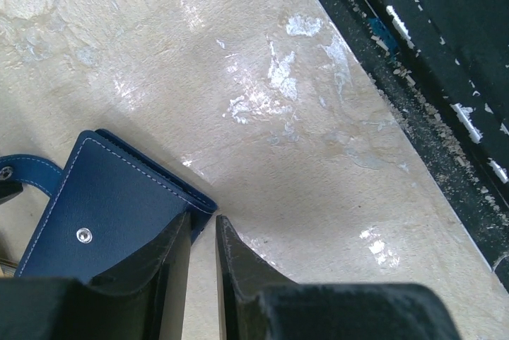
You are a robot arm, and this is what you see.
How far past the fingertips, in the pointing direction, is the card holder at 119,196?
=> The card holder at 119,196: 0.011 meters.
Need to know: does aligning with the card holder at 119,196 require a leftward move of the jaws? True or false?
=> True.
